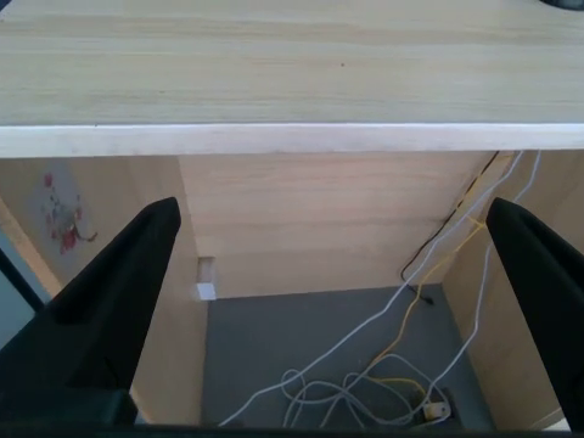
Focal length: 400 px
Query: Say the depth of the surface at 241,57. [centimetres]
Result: approx. 23.7 centimeters
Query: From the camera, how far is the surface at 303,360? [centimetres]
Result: approx. 107.7 centimeters
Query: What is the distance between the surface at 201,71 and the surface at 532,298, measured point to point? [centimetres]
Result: approx. 19.4 centimeters
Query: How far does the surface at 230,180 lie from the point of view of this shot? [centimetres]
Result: approx. 85.1 centimeters
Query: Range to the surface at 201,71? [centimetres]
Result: approx. 22.3 centimeters
